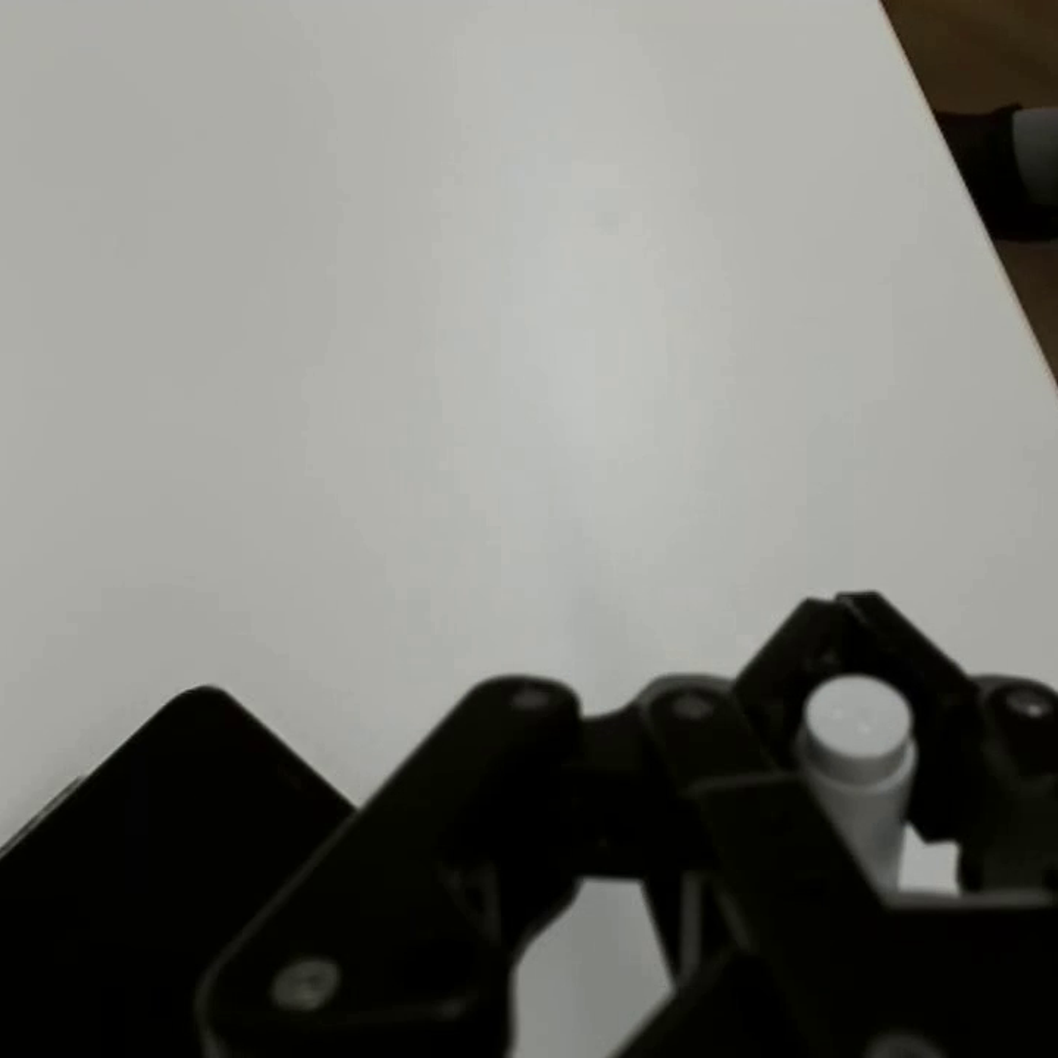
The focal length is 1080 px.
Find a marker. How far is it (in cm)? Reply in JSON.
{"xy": [857, 736], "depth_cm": 12.3}
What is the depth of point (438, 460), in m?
0.316
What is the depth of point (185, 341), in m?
0.321
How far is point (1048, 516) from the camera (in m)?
0.338
